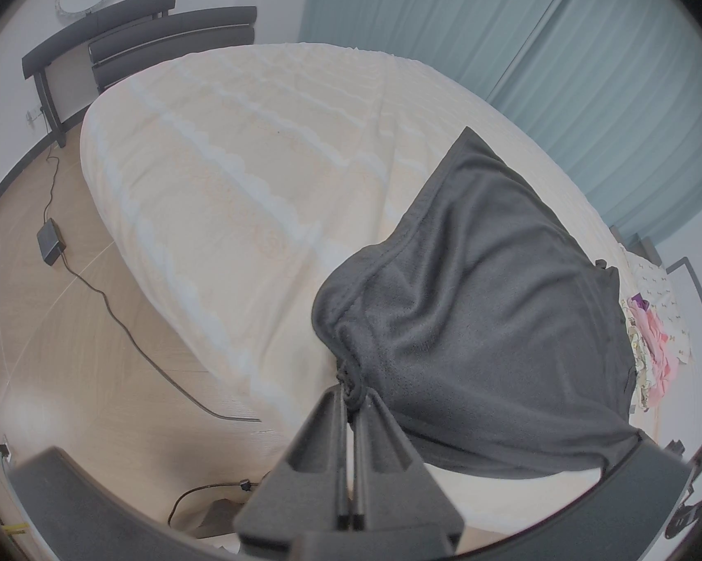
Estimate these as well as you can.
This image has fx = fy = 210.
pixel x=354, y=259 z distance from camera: 12 centimetres
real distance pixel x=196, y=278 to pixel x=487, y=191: 27 centimetres
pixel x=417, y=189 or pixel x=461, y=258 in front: pixel x=461, y=258
